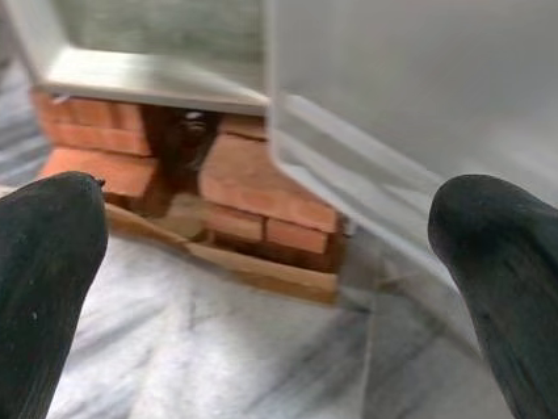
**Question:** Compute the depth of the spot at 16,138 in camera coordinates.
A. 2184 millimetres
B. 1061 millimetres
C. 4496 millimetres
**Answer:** B

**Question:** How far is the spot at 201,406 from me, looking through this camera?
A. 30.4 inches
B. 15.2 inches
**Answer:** A

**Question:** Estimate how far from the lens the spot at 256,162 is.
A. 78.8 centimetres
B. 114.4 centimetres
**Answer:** A

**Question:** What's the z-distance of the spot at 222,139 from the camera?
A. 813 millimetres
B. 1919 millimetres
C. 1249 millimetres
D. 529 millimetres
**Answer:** A

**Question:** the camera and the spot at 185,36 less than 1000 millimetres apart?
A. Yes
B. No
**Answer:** A

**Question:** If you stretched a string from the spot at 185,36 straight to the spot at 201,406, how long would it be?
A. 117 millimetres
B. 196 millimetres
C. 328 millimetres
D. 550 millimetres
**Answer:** D

